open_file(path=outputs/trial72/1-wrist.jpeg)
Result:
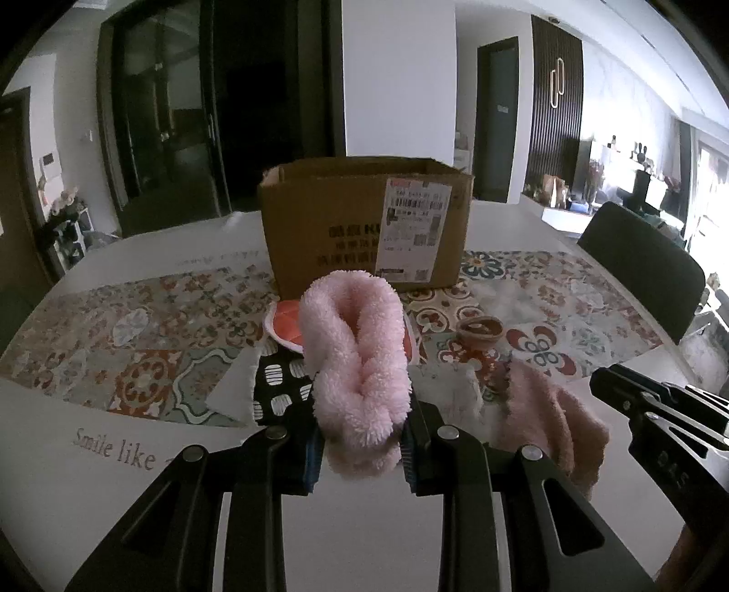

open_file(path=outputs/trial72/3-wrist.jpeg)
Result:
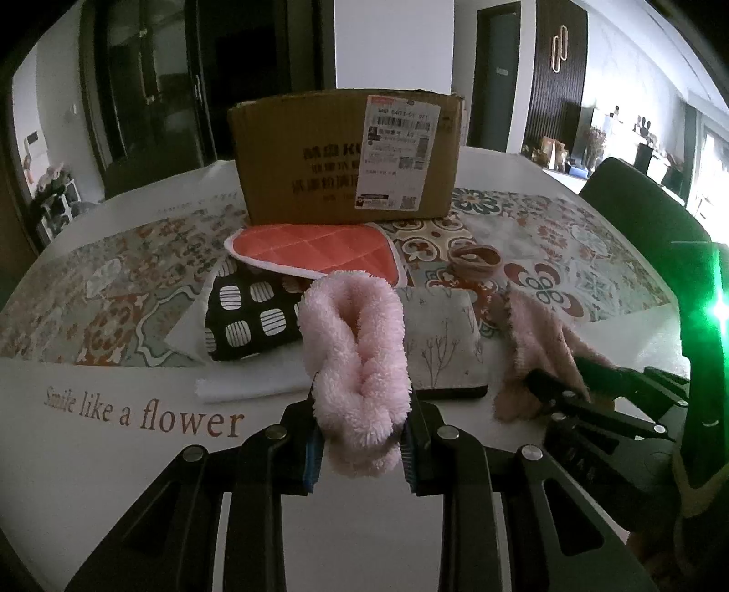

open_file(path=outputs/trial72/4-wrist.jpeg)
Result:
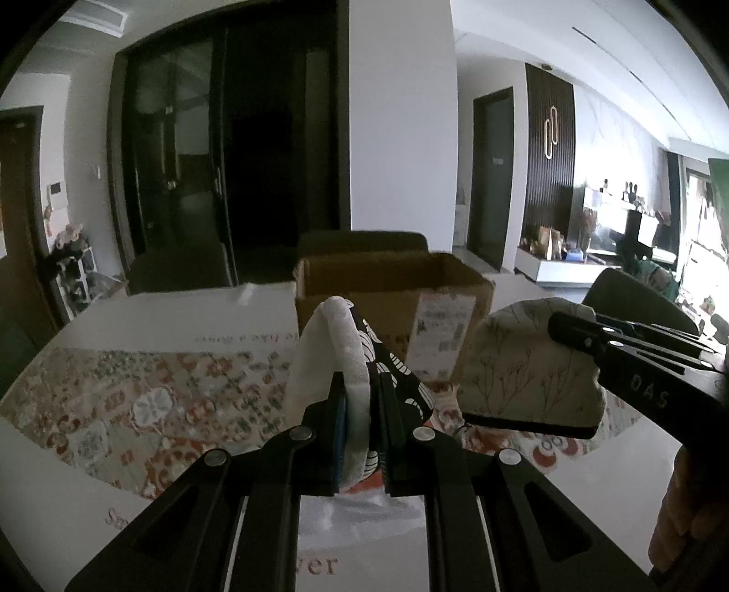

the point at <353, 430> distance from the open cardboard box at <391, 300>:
21 centimetres
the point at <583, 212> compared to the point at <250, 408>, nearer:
The point at <250, 408>
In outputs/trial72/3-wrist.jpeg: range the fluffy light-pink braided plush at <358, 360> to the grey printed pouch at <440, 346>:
10 centimetres
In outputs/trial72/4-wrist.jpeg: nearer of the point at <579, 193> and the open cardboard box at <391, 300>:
The open cardboard box at <391, 300>
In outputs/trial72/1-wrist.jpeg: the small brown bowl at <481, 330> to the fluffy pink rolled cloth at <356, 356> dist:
23 centimetres
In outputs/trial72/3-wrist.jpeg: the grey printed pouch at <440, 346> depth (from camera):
18 centimetres
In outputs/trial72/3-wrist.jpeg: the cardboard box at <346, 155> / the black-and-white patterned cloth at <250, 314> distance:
18 centimetres
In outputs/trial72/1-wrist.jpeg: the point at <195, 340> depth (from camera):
30 centimetres
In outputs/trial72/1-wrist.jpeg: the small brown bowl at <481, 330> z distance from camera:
29 centimetres
